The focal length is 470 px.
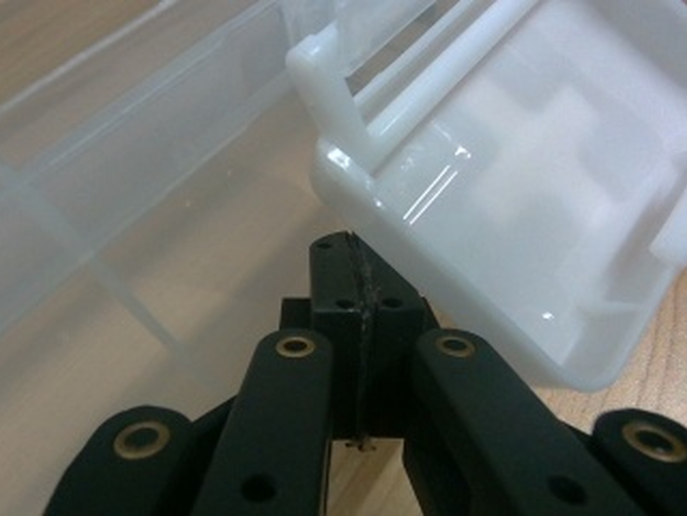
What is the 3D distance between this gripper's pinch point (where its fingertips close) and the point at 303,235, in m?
0.051

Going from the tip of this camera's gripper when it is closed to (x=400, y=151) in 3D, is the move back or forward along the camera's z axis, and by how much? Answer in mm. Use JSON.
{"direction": "back", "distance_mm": 35}

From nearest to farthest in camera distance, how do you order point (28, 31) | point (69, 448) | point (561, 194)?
point (561, 194)
point (69, 448)
point (28, 31)

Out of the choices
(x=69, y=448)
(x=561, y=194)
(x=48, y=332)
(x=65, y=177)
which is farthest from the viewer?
(x=48, y=332)

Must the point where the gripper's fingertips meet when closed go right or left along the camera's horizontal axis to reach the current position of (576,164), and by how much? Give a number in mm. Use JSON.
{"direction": "right", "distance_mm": 37}

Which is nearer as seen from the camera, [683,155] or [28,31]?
[683,155]

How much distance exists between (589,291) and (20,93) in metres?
0.271

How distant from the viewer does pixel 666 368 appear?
0.127 m

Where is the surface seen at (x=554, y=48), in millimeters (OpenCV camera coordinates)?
(38, -38, 87)

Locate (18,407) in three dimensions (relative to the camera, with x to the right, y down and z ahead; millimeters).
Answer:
(-99, 46, 133)

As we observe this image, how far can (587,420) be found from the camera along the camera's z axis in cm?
12.0

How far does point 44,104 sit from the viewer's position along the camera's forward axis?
21.9 cm

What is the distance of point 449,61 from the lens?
0.078 metres

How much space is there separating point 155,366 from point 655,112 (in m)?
0.136

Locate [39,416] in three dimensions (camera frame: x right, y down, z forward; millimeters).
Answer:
(-91, 47, 131)

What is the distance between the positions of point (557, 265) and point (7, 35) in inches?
12.87

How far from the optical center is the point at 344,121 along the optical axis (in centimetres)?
6.6

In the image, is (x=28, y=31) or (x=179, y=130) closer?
(x=179, y=130)

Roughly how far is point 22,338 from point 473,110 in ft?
0.503

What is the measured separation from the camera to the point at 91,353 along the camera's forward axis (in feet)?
0.463

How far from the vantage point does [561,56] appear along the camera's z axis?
0.087 meters

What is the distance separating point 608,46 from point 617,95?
10mm

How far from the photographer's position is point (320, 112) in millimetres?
64

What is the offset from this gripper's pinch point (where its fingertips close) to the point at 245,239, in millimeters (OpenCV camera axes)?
(-35, -13, 48)

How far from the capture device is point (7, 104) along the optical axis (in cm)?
22.2

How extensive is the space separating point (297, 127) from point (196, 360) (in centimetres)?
10.3

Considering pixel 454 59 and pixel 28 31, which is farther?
pixel 28 31
